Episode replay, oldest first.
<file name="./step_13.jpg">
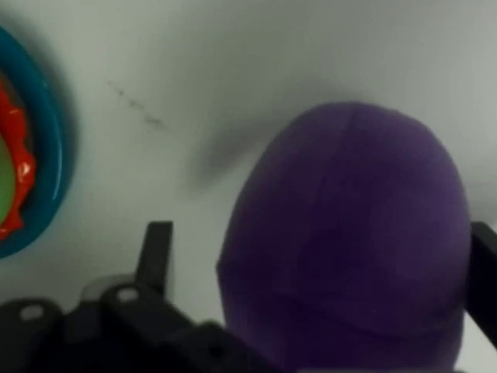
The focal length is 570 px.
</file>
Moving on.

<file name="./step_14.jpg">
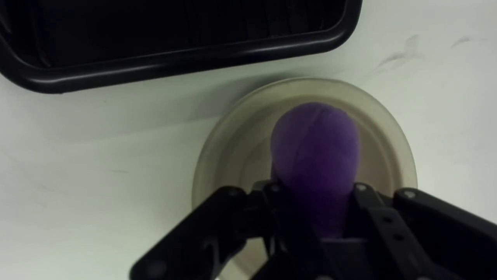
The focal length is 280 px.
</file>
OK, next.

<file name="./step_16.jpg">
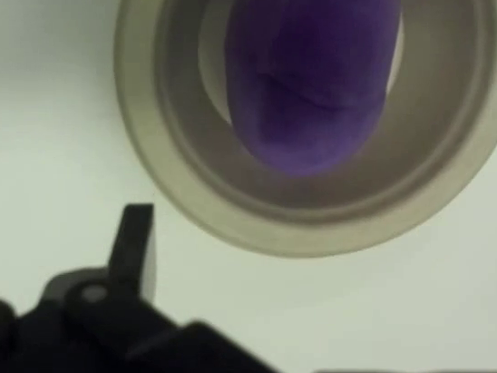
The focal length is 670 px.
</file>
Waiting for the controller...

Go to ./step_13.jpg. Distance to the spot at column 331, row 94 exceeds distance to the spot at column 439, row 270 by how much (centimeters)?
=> 5.1
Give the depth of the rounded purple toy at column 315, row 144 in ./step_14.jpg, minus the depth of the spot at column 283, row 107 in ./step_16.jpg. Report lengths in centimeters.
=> -8.4
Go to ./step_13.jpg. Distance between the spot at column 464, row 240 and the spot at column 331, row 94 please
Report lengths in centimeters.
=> 6.4
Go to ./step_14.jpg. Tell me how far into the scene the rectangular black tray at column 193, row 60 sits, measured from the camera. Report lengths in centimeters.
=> 18.1
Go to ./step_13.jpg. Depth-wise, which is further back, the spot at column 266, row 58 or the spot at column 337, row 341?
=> spot at column 266, row 58
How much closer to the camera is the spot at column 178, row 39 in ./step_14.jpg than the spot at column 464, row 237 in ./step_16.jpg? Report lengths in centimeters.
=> 12.4
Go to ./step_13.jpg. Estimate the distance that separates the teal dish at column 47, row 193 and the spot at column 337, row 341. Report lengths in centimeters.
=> 11.7
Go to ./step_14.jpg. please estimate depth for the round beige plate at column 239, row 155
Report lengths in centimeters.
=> 20.0
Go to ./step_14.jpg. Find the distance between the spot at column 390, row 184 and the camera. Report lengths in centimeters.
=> 21.0
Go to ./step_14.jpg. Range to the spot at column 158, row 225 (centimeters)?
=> 20.9
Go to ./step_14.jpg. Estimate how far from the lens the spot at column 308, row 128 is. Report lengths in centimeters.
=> 13.0
